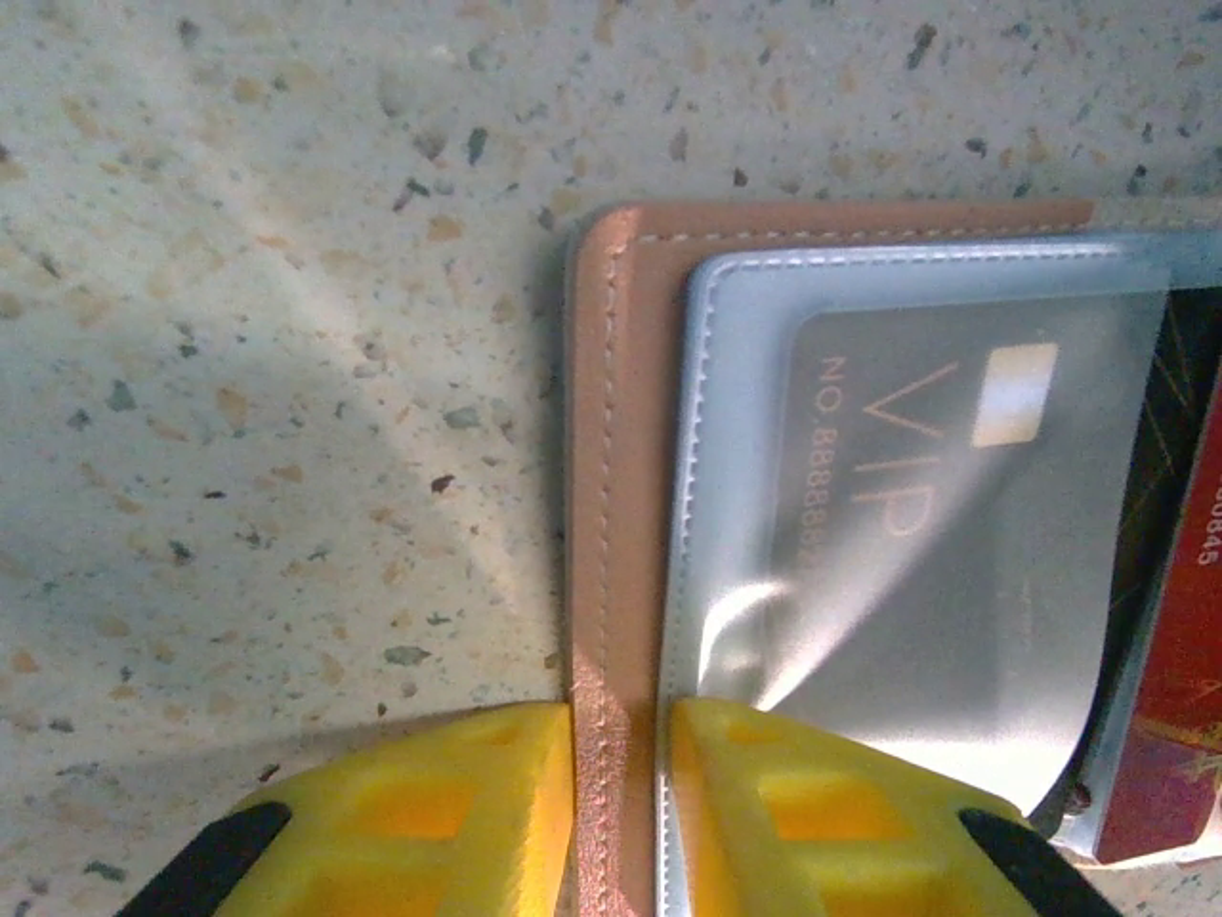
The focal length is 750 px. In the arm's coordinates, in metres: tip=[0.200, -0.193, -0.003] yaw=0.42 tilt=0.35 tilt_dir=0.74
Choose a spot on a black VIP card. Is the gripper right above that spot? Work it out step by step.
Black VIP card: at (917, 514)
Where the gripper would land: (621, 730)
Gap right in the picture: about 0.032 m
Gap up in the picture: about 0.030 m
Picture right, in the arm's axes = (cos(yaw), sin(yaw)) = (cos(0.42), sin(0.42)) = (0.913, 0.408)
Picture up, in the arm's axes = (-sin(yaw), cos(yaw)) = (-0.408, 0.913)
Move = gap right * picture right + gap up * picture up = 0.032 * (0.913, 0.408) + 0.030 * (-0.408, 0.913) = (0.017, 0.040) m
New position = tip + move = (0.200, -0.193) + (0.017, 0.040) = (0.217, -0.153) m
Distance to move = sqrt(0.017^2 + 0.040^2) = 0.043 m
Lined up (within 0.02 m)? 0.043 >= 0.02, so no
